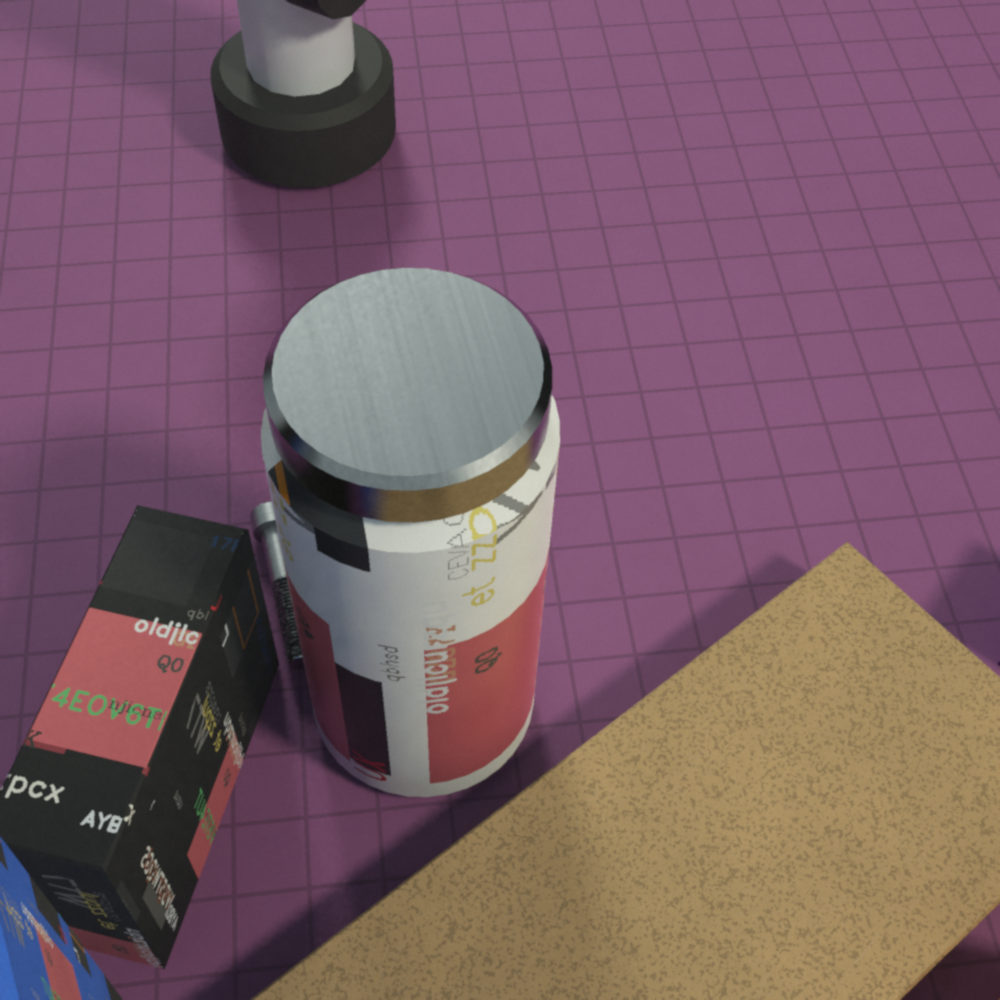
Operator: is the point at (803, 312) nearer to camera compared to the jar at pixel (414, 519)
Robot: no
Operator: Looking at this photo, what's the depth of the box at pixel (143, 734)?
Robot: I'd estimate 311 millimetres.
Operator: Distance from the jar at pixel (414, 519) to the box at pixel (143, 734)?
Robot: Just about 92 millimetres.
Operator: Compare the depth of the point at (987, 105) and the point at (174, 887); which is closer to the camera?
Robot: Closer: the point at (174, 887)
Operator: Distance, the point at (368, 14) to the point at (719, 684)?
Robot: 351 millimetres or so.
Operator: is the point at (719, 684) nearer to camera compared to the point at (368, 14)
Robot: yes
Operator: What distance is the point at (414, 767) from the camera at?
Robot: I'd estimate 360 millimetres.
